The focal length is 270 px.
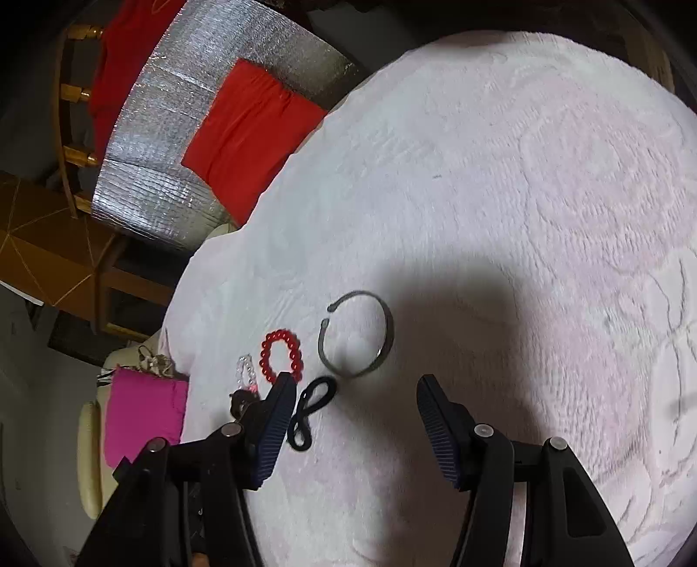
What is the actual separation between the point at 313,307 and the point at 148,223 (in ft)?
3.457

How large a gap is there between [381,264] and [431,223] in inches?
1.86

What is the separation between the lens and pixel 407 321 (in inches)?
6.45

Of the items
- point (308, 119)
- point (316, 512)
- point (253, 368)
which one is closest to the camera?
point (316, 512)

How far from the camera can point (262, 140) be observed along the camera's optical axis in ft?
1.878

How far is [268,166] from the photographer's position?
1.962 ft

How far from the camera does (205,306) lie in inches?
22.00

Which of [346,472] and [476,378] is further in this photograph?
[346,472]

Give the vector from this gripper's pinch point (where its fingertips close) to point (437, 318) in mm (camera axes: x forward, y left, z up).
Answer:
(20, -48, 30)

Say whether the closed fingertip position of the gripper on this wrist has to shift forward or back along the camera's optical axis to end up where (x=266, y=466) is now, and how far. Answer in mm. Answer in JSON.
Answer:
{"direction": "back", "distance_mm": 59}

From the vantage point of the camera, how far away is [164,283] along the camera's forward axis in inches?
35.31

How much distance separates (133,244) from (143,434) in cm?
78.3

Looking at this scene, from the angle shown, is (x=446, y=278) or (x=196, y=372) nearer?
(x=446, y=278)

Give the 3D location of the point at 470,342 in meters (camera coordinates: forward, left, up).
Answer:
(0.131, -0.062, -0.019)

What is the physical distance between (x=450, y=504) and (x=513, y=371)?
0.251 feet

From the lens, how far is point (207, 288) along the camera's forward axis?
0.546m

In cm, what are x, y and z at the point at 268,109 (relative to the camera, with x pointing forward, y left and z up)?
(53.6, 22.0, 51.8)

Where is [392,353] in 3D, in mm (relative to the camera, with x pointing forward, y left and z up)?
(164, -25, -29)

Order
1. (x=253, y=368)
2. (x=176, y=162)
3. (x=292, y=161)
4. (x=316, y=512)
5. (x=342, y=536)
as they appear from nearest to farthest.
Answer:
(x=342, y=536)
(x=316, y=512)
(x=253, y=368)
(x=292, y=161)
(x=176, y=162)

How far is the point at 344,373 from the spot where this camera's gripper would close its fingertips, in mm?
59

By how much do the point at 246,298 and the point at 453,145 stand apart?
334 millimetres

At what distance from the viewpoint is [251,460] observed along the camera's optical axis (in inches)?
2.59

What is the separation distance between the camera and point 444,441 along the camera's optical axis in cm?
7.5

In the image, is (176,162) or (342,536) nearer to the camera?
(342,536)

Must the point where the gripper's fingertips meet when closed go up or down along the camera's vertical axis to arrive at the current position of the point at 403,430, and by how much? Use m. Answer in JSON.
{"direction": "down", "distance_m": 0.035}

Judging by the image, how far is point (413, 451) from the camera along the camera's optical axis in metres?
0.132

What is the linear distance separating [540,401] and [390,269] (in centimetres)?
12.9
